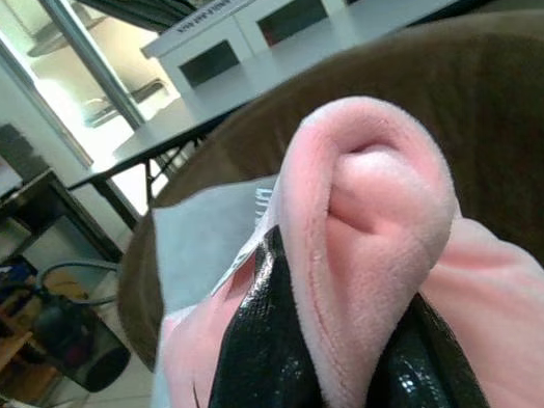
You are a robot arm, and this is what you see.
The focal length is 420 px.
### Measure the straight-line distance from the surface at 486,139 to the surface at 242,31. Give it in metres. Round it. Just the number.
1.07

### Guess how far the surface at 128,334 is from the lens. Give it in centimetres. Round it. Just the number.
69

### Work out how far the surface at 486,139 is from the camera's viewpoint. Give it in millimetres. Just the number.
545

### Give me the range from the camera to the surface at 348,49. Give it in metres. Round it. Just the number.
0.72

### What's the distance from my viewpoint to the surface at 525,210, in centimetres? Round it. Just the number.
52

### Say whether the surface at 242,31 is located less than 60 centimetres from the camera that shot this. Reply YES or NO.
NO

